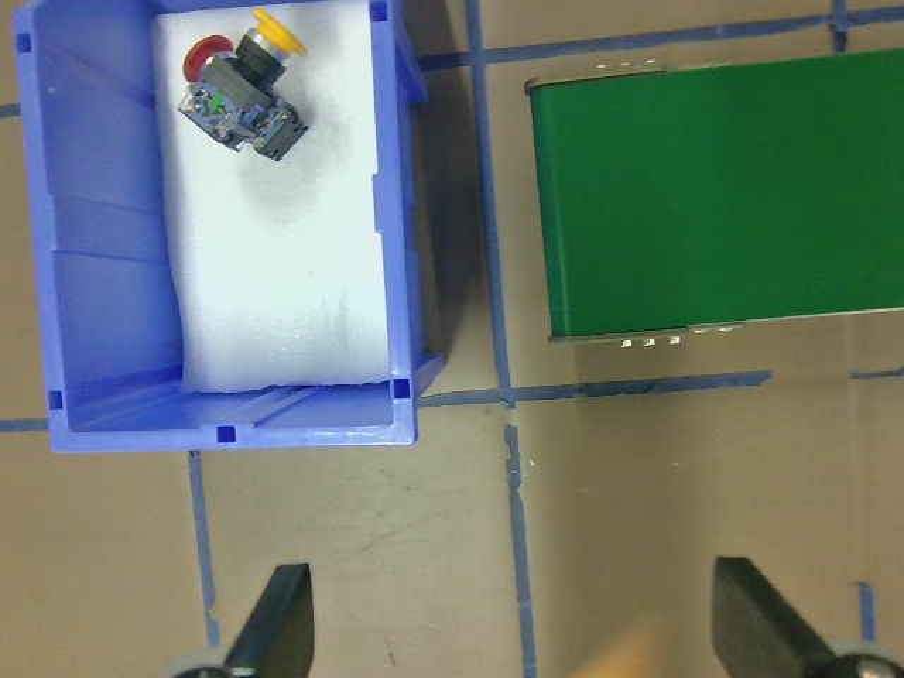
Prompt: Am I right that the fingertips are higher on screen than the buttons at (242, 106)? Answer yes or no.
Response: No.

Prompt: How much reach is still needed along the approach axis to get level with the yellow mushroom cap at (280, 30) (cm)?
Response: Roughly 24.2 centimetres ahead of the tips.

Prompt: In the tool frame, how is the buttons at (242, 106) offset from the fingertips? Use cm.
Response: The fingertips will meet the buttons at (242, 106) after a gripper-frame move of 13.9 centimetres to the left, 16.8 centimetres up and 24.2 centimetres forward.

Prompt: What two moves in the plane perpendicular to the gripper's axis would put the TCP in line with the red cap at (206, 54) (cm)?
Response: The in-plane displacement from the gripper axis to the red cap at (206, 54) amounts to 17.1 centimetres to the left and 20.8 centimetres up.

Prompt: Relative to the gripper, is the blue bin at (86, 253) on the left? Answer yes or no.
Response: Yes.

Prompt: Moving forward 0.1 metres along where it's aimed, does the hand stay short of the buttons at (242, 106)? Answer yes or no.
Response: Yes.

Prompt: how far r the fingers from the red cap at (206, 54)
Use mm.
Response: Distance is 384 millimetres.

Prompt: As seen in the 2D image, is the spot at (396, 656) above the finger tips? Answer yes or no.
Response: No.

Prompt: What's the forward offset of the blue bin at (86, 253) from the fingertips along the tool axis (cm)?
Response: Close to 22.3 centimetres.

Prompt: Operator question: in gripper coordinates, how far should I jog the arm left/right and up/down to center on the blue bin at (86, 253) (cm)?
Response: Shift 22.5 centimetres to the left and 8.3 centimetres up.

